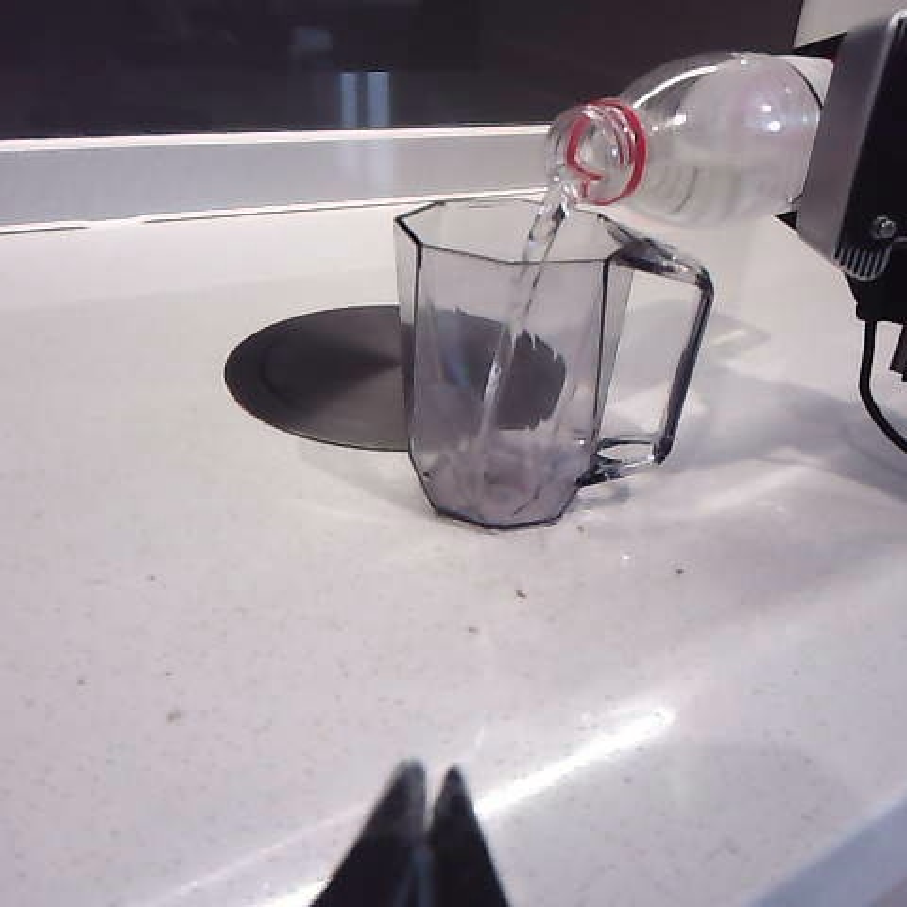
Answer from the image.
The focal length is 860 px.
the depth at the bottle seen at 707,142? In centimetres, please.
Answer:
Close to 30 centimetres.
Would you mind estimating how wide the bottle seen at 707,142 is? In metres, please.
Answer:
Best guess: 0.06 metres.
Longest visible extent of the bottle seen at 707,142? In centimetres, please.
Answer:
Roughly 9 centimetres.
